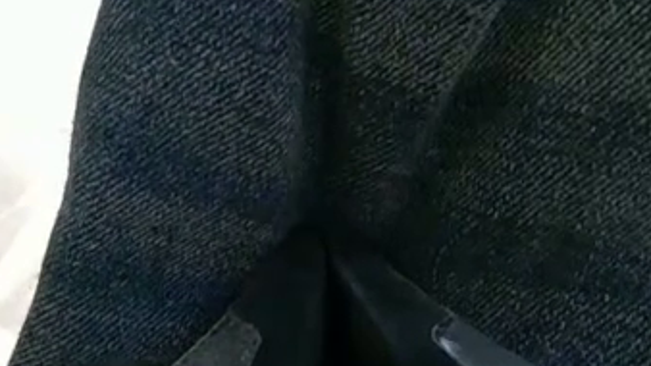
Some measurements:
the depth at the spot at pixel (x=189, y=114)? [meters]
Around 0.096 meters.
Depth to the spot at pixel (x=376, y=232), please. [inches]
That's 4.2 inches.
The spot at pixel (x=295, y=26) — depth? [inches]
The spot at pixel (x=295, y=26) sits about 3.8 inches away.
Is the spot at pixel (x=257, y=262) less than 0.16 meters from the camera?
Yep
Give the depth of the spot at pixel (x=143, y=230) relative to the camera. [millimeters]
About 99 millimeters from the camera.
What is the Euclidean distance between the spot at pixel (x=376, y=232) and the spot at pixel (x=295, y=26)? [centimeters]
About 3.7 centimeters apart.
